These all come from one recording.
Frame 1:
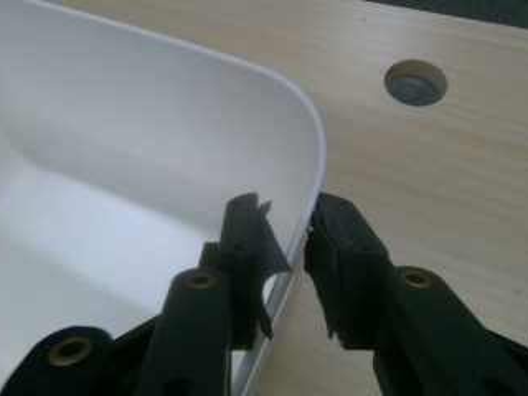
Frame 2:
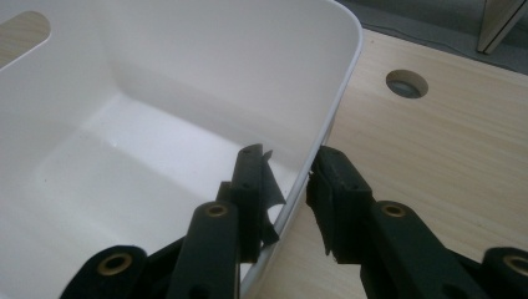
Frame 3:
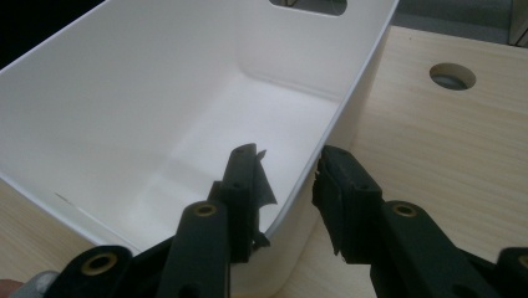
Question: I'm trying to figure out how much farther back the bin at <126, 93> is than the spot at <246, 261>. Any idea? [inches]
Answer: 6.3 inches

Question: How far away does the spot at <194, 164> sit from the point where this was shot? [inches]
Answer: 10.8 inches

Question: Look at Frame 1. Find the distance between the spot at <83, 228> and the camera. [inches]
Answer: 10.5 inches

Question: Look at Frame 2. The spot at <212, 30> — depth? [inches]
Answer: 8.8 inches

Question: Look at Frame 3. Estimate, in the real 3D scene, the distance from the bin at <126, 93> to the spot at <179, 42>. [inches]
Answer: 2.9 inches

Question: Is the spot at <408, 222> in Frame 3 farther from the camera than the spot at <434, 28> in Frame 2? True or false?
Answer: false

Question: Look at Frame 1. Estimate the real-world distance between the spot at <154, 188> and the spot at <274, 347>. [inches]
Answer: 5.4 inches

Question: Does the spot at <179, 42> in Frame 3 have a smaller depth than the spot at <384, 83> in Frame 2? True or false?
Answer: true

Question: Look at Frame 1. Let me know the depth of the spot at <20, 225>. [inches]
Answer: 10.7 inches

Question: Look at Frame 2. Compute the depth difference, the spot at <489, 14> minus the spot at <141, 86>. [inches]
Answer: 42.0 inches

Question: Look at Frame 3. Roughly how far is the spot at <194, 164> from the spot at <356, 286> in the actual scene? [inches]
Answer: 7.1 inches

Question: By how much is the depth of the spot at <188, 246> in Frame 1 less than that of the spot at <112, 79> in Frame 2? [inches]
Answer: 1.9 inches

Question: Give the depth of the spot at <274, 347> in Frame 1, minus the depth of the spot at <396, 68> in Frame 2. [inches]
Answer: -4.5 inches

